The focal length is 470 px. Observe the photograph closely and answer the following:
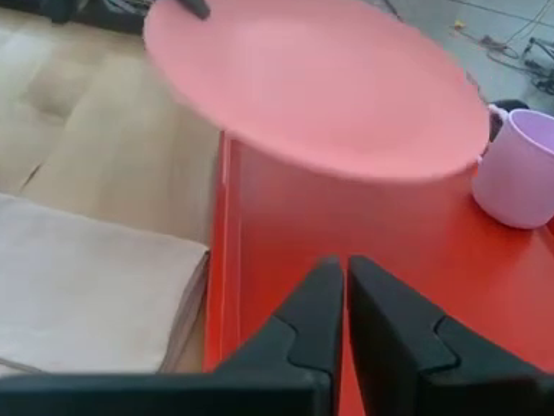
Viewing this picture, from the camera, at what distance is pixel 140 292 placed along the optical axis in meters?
0.289

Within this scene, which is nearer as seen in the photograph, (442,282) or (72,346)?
(72,346)

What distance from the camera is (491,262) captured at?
393mm

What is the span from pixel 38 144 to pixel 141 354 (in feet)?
0.684

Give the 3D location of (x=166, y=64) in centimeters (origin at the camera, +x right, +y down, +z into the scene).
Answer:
(-6.6, -8.6, 28.3)

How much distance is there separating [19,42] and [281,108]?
0.337 metres

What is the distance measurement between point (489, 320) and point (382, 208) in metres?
0.131

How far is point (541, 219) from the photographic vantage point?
42.9 cm

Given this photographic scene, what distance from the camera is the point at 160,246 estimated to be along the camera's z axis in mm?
311

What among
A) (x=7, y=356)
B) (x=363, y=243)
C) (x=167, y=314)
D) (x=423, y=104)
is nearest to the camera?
(x=7, y=356)

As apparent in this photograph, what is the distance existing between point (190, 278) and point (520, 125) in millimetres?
347

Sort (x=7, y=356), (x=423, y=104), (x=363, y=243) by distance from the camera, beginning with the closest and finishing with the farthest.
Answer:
1. (x=7, y=356)
2. (x=423, y=104)
3. (x=363, y=243)

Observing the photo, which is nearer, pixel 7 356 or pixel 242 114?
pixel 7 356

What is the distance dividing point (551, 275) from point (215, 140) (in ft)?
1.073

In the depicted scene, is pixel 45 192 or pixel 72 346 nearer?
pixel 72 346

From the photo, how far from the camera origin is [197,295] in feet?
0.968

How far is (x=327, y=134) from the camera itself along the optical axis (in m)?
0.294

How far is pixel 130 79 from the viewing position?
1.583 ft

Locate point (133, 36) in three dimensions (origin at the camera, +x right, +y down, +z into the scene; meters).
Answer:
(-0.169, -0.202, 0.556)

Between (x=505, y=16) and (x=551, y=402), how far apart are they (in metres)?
5.333

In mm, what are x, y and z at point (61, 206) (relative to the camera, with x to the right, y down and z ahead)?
(-150, -1, 332)

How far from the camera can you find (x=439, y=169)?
26.8cm

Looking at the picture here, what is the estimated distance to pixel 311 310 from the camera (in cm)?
7.6
